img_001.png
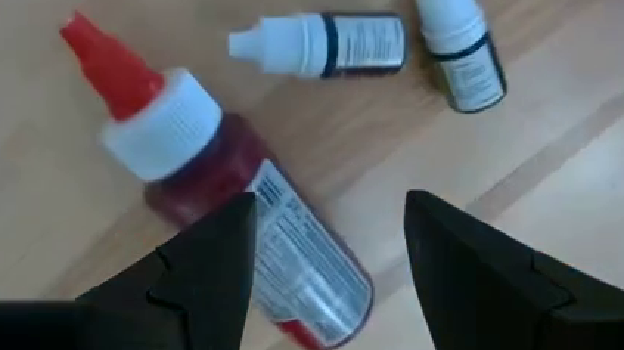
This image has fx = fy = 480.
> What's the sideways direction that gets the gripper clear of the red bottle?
Right.
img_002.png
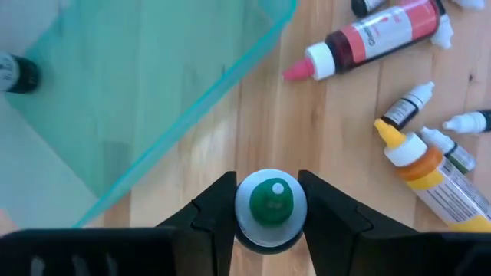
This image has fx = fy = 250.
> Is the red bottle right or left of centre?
Right.
